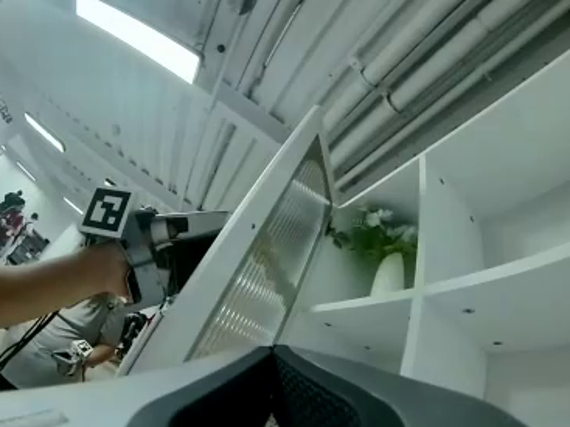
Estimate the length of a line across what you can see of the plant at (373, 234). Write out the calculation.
Physical span ≈ 12.0 cm
Edges: (372, 258), (376, 210)
Span in pixels = √((376 − 372)² + (258 − 210)²) = 48 px
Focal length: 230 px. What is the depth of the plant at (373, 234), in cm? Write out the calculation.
Depth = focal length × physical span ÷ span in pixels = 230 × 12.0 ÷ 48 = 57.5 cm
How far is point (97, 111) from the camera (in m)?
2.226
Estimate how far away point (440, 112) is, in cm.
81.1
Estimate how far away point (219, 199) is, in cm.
268.6
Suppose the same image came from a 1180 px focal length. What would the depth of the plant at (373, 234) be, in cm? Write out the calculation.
Depth = focal length × physical span ÷ span in pixels = 1180 × 12.0 ÷ 48 = 295.0 cm
